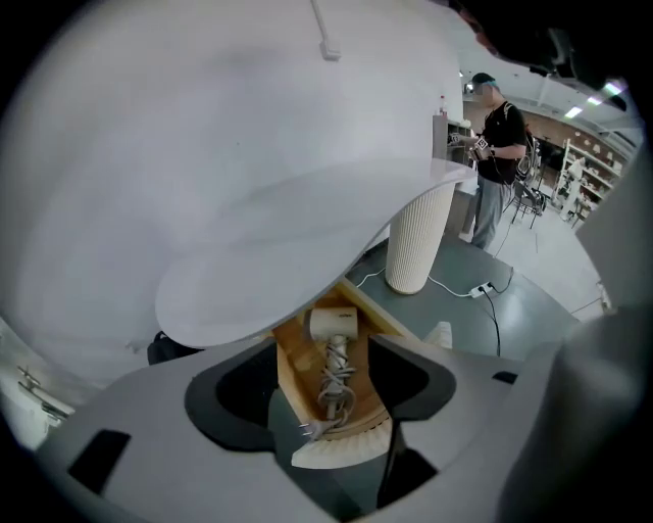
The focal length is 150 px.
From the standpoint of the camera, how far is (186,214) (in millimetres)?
447

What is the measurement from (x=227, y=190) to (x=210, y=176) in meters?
0.080

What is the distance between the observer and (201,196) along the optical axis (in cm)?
45.2

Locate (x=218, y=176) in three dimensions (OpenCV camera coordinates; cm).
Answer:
(-38.6, -31.0, 45.3)

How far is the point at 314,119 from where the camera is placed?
0.506 metres

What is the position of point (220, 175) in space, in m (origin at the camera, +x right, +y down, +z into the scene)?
(-0.379, -0.313, 0.454)

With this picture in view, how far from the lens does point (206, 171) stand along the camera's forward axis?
1.376ft

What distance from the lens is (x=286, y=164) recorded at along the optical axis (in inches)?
22.02

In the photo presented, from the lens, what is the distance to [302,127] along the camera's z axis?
50.5cm

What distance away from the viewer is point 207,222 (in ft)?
1.656

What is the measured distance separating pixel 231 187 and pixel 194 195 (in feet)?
0.463

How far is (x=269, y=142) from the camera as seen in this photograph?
482 millimetres

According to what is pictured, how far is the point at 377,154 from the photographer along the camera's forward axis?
735 mm

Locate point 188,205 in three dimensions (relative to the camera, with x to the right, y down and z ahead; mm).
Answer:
(-505, -205, 439)
